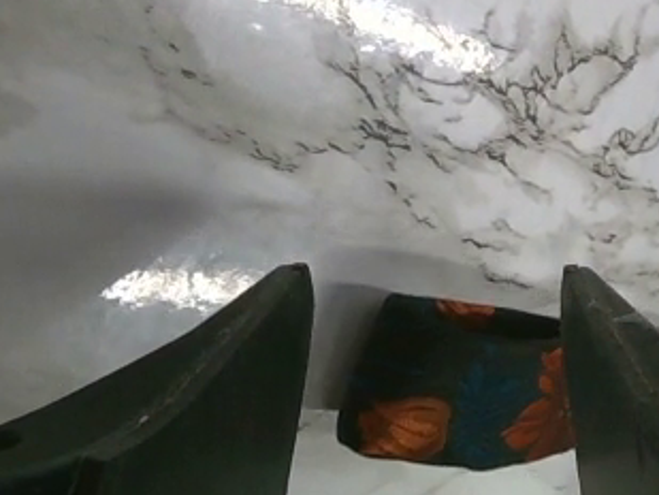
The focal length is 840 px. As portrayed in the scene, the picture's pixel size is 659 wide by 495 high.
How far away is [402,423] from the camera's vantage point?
0.187 meters

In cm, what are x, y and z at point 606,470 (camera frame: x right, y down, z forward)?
(3.4, 2.7, 10.1)

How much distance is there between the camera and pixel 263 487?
0.121 metres

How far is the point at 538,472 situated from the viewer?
24.8 centimetres

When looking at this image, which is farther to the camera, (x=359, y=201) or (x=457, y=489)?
(x=457, y=489)

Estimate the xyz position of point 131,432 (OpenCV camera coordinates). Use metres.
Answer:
(-0.018, 0.017, 0.084)

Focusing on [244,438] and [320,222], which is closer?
[244,438]

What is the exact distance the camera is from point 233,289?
0.180 metres

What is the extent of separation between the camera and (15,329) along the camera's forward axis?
161 mm

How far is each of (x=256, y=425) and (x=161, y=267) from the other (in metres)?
0.061

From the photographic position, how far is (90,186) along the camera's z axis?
0.522 ft

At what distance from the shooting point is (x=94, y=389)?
9.9 centimetres

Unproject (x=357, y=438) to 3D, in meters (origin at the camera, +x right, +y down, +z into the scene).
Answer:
(0.007, 0.043, 0.193)

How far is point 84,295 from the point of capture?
0.165 metres

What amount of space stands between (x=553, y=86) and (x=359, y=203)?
61 mm

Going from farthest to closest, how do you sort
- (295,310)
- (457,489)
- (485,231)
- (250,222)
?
1. (457,489)
2. (485,231)
3. (250,222)
4. (295,310)

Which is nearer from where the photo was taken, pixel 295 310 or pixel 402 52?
pixel 295 310

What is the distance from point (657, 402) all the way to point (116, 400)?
57 millimetres

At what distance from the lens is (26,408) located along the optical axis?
0.546ft

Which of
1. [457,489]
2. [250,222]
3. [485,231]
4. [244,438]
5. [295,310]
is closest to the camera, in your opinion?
[244,438]

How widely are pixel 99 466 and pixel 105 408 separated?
0.019m

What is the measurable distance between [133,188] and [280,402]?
0.179ft

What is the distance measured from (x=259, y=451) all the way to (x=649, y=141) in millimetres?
160
